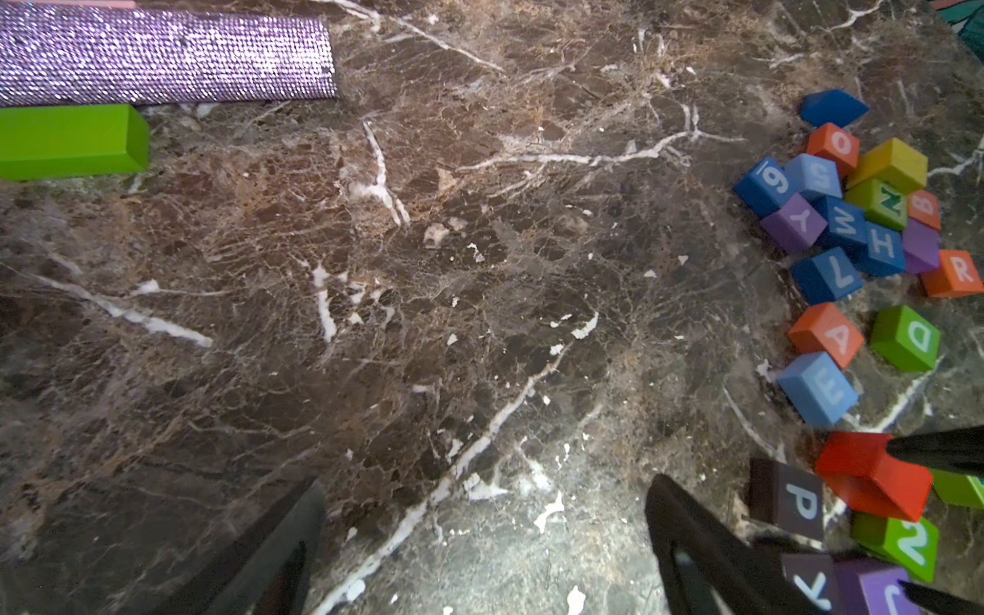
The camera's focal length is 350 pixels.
Side offset from my fingertips to the green block at (77, 150)? No need to be exact. Spell it out. -> left by one hundred ninety-seven millimetres
Side offset from my fingertips to the glittery purple tube at (77, 54)? No need to be exact. Spell it out. -> left by one hundred ninety millimetres
How far is the green block at (77, 150) from the tool's pointing line, up or down, in the wrist camera image? No need to be exact. Spell it out. -> up by seventy-three millimetres
How far is it, along the gripper's heading, from the fingertips to the glittery purple tube at (77, 54)? No need to be exact. Spell it out. -> one hundred thirty millimetres
From what the wrist cam shows, up or down to be dead-on the glittery purple tube at (77, 54)? -> up
How far must I push the gripper forward so the fingertips line up with the green block at (77, 150)? No need to be exact. Spell it out. -> one hundred seventeen millimetres
